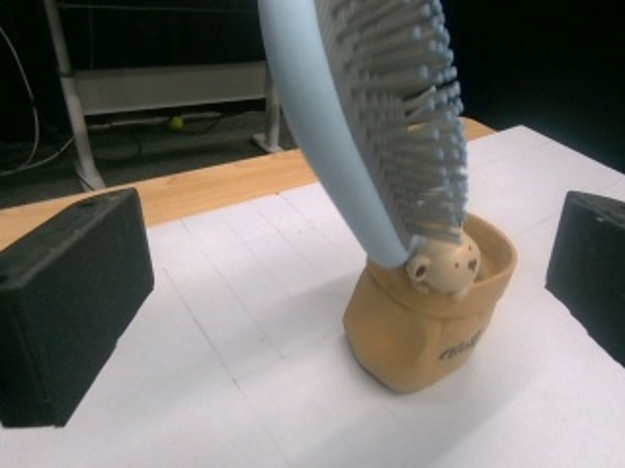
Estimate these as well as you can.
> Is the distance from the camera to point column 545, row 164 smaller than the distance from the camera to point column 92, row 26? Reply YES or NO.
YES
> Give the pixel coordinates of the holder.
column 432, row 322
